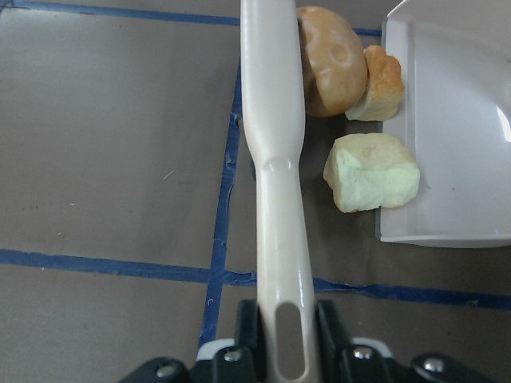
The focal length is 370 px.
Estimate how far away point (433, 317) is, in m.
0.249
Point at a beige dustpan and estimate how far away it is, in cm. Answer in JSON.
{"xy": [455, 120], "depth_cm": 30.9}
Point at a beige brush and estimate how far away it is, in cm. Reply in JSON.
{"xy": [275, 200], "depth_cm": 17.1}
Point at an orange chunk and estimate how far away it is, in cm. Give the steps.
Position in the image: (382, 80)
Opposite edges: (369, 121), (389, 55)
Span in the image = sqrt((389 - 369)**2 + (121 - 55)**2) = 69 px
Real span ~ 5.1 cm
Depth = focal length * real span / span in the image = 370 * 5.1 / 69 = 27.3 cm
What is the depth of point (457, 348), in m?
0.242
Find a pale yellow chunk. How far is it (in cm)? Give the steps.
Position in the image: (371, 171)
Opposite edges: (323, 176), (418, 166)
Span in the image = sqrt((418 - 323)**2 + (176 - 166)**2) = 96 px
Real span ~ 6.5 cm
Depth = focal length * real span / span in the image = 370 * 6.5 / 96 = 25.1 cm
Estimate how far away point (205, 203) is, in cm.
27.8
